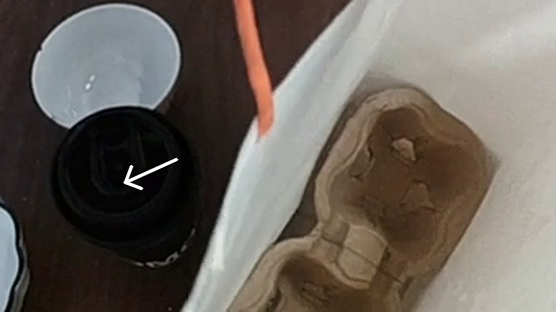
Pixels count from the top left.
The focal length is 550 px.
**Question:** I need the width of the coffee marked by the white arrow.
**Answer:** Around 0.083 m

